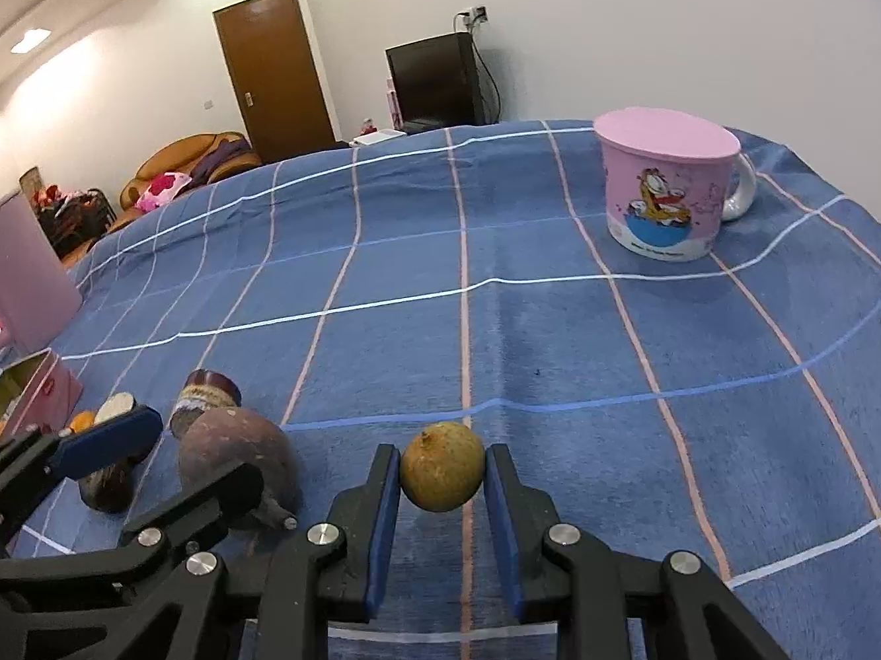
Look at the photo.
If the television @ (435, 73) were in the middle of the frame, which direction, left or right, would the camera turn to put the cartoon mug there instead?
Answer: right
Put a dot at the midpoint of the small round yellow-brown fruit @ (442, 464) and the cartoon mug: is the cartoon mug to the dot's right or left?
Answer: right
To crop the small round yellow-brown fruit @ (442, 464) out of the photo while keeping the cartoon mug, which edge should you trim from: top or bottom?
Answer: bottom
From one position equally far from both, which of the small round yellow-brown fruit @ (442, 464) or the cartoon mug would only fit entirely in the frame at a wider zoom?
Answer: the cartoon mug
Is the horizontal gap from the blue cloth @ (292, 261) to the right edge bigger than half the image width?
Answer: yes
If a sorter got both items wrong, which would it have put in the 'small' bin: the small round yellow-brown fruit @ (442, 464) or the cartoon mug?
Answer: the cartoon mug
